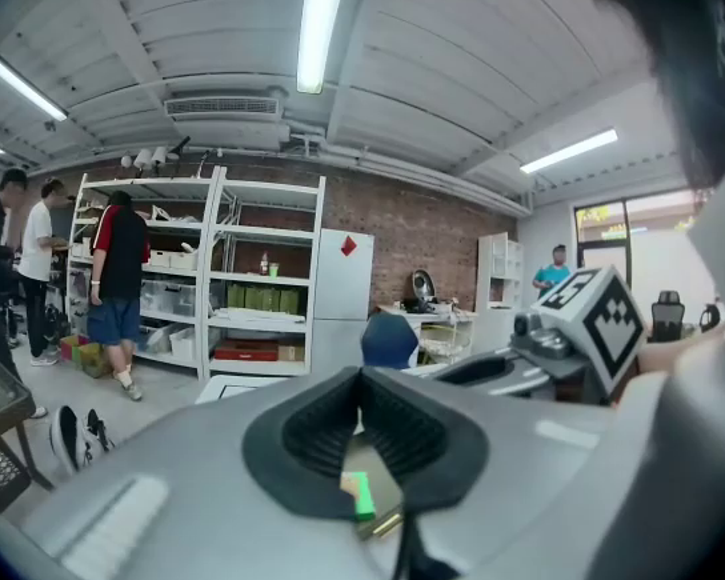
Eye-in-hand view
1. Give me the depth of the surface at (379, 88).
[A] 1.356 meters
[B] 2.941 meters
A
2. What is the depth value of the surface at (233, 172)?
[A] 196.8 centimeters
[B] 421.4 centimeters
A
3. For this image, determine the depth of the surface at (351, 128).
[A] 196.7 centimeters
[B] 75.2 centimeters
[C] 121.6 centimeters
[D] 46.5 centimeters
A
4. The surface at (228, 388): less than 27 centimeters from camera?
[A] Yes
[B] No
B
